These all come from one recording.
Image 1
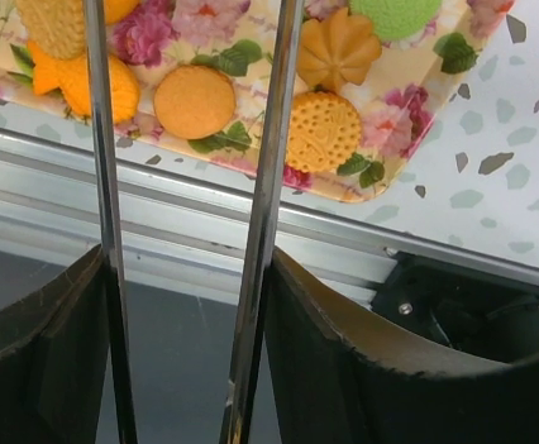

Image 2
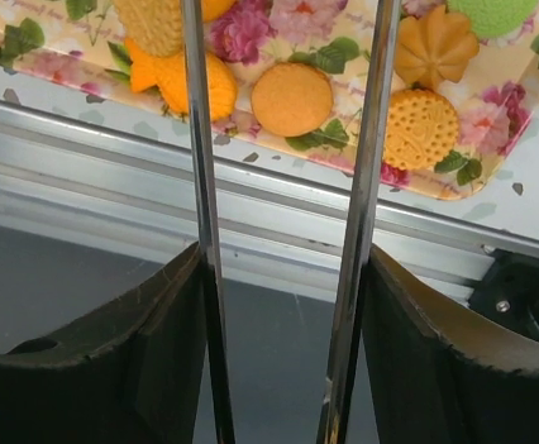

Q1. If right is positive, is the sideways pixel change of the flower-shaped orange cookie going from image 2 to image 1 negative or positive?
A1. Negative

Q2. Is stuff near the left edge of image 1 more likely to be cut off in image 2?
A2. No

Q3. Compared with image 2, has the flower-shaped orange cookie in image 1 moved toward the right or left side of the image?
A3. Left

